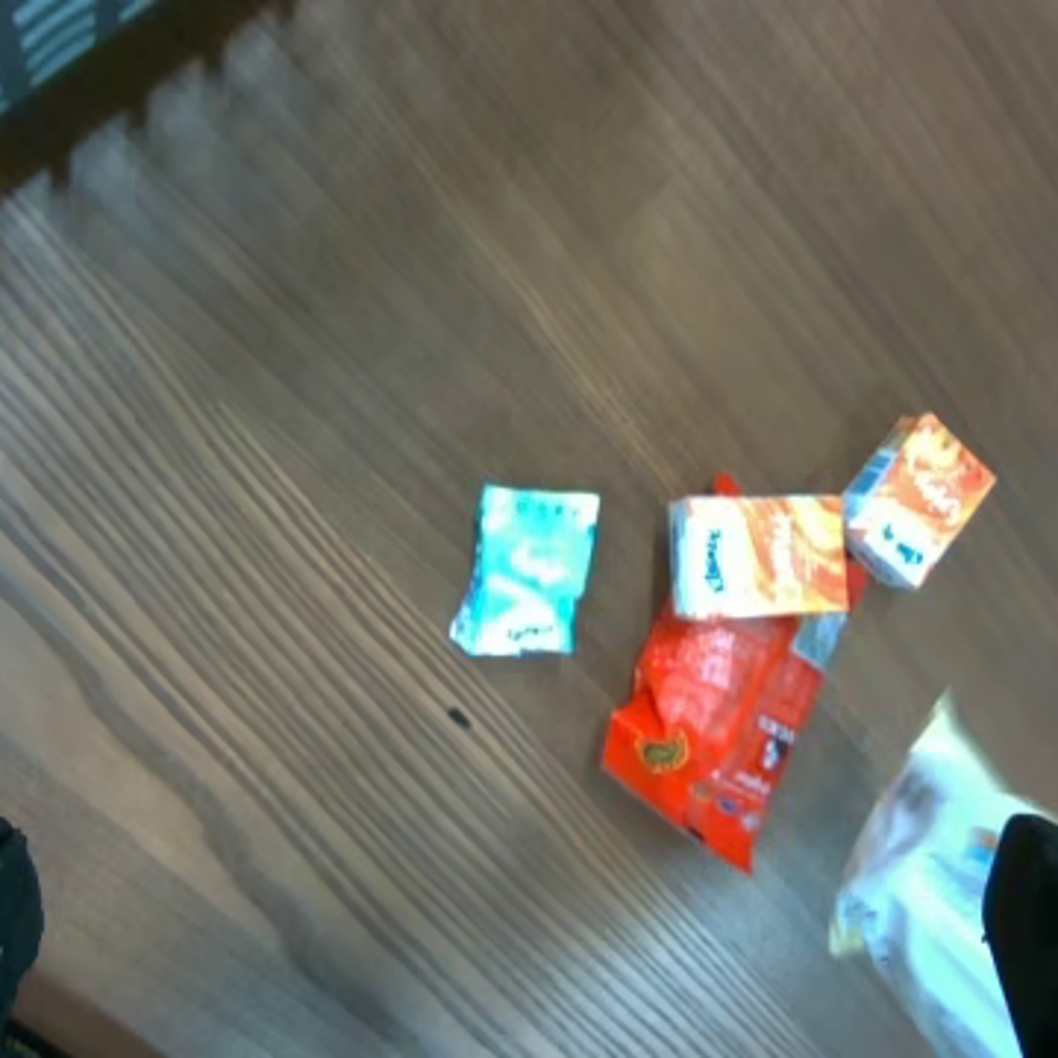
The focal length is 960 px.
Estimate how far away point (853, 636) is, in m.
0.501
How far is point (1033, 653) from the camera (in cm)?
54.4
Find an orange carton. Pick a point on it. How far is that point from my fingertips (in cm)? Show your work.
Where the fingertips would meet: at (503, 869), depth ≈ 9.5 cm
Orange carton: at (912, 498), depth ≈ 46.7 cm
Forward = object depth − fingertip depth = 46.7 − 9.5 = 37.2 cm
Right of the fingertips ≈ 19.7 cm
Down from the fingertips ≈ -5.0 cm
Total distance = √(forward² + right² + down²) = √(37.2² + 19.7² + (-5.0)²) = 42.4 cm
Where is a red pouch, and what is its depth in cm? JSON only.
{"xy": [703, 730], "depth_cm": 43.2}
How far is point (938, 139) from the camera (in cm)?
48.3
